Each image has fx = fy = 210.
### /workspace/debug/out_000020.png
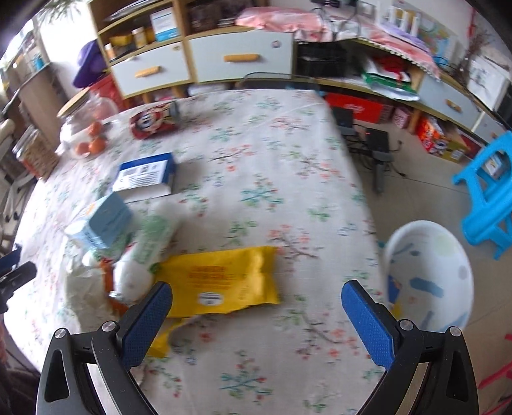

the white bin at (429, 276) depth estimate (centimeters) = 26
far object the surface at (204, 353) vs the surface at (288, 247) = surface at (288, 247)
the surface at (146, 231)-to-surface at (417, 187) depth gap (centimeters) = 45
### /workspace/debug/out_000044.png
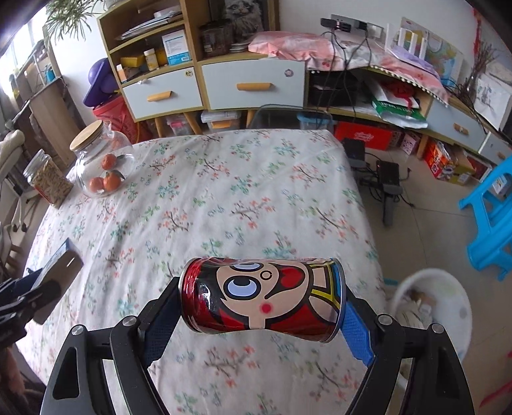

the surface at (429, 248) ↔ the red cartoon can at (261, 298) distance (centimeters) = 77
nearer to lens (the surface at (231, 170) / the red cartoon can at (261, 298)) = red cartoon can at (261, 298)
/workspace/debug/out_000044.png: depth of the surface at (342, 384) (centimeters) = 14
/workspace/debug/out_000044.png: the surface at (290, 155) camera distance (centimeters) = 35
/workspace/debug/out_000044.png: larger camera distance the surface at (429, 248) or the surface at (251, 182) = surface at (429, 248)
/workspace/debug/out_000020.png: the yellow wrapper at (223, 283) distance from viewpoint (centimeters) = 18
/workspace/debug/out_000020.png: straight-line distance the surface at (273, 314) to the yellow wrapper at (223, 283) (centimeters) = 5
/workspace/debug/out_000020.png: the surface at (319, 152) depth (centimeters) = 27
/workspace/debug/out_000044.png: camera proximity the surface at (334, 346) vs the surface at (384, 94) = surface at (334, 346)
